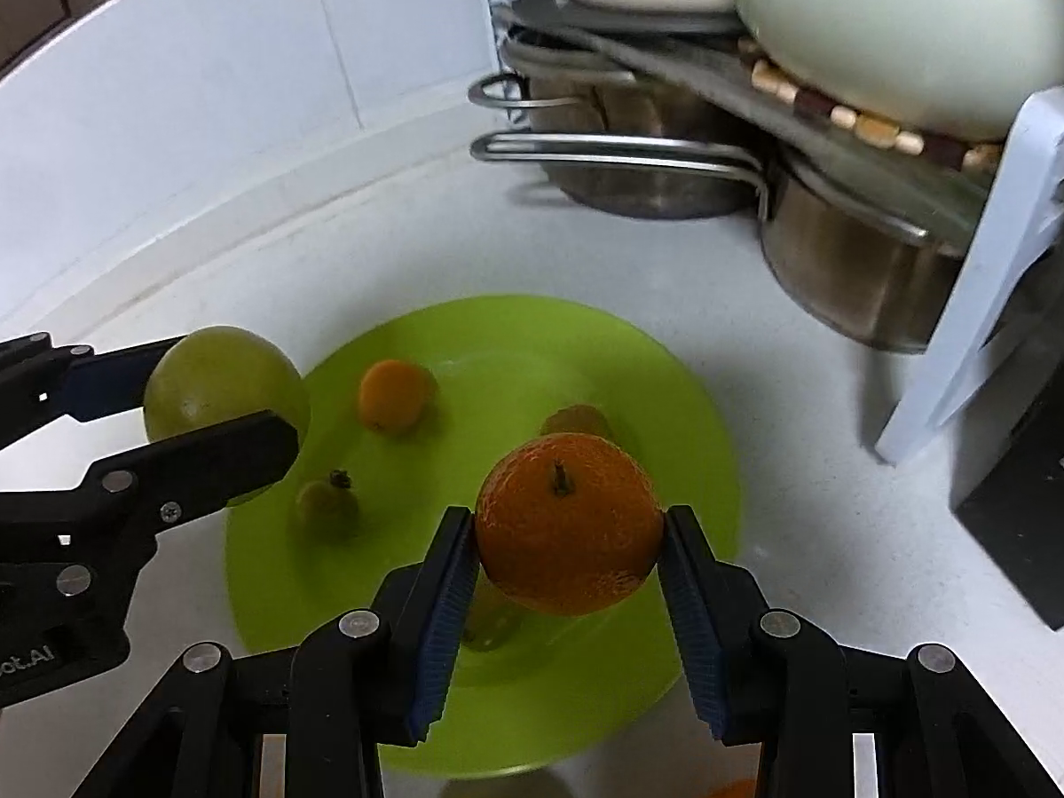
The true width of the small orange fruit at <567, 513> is 3.8 centimetres.
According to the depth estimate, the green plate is 26.6 centimetres from the camera.
